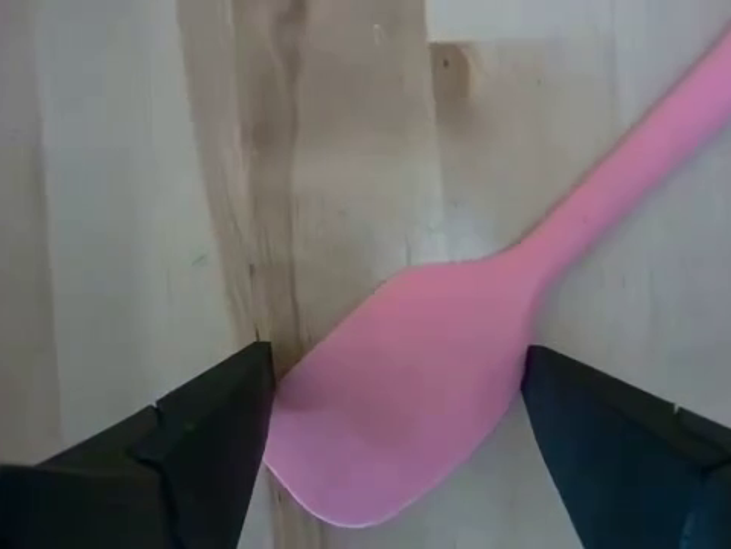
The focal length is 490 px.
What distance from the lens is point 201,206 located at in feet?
0.28

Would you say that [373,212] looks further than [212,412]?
Yes

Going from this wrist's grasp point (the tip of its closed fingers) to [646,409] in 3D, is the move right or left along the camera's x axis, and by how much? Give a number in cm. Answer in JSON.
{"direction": "right", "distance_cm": 3.1}

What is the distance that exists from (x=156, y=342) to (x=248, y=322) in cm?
1.6

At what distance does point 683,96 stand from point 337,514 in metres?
0.10

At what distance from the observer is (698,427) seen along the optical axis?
6.4 cm

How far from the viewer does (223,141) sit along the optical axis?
0.08 meters

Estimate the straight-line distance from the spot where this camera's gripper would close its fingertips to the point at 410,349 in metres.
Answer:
0.02

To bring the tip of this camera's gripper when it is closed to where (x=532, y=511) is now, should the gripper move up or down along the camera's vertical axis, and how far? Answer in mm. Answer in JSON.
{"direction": "down", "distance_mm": 24}

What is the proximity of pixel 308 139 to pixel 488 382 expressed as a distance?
0.177 ft

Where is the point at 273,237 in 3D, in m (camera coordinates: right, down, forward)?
(-0.016, -0.006, 0.086)

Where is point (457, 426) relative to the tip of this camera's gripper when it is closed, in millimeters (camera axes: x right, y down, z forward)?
(9, 8, -19)

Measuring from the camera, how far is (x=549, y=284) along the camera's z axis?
0.297ft

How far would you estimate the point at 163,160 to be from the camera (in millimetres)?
83

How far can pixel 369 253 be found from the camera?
87 mm

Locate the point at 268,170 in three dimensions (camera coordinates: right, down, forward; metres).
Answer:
(-0.017, -0.018, 0.085)

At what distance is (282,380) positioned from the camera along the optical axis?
0.289 ft

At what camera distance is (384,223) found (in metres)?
0.09

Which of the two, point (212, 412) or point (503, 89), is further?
point (503, 89)

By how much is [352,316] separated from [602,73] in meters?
0.06

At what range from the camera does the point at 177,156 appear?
8.4cm

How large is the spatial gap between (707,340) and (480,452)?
0.05m

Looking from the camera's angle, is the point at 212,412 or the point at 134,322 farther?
the point at 134,322

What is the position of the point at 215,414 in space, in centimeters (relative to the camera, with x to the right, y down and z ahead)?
(-2.0, 1.8, 6.4)

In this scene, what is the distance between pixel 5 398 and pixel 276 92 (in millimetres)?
70
